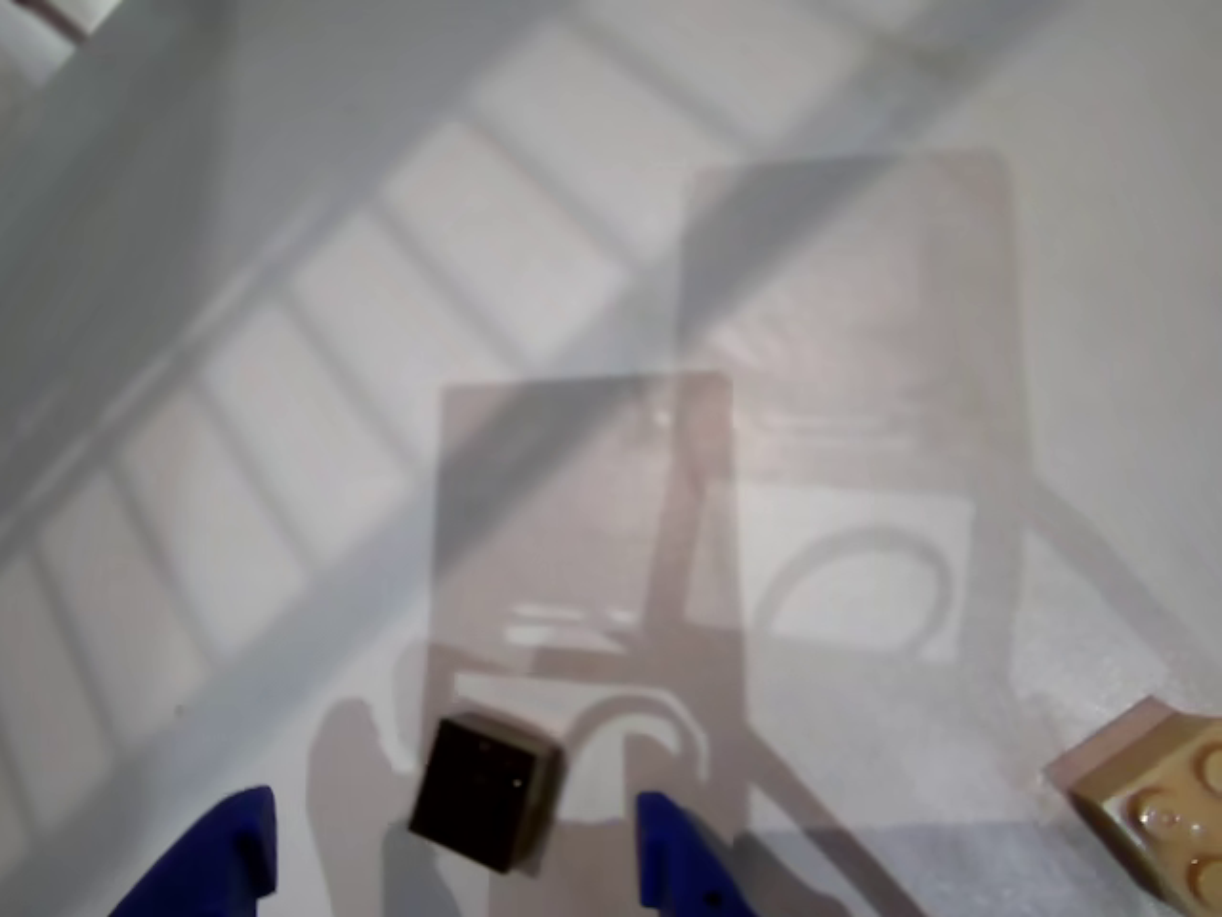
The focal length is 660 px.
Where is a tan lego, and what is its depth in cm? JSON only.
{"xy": [1150, 795], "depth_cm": 7.0}
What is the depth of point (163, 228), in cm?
15.0
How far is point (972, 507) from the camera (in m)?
0.087
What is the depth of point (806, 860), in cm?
8.6
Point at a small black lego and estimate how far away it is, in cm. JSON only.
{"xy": [485, 788], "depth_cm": 9.1}
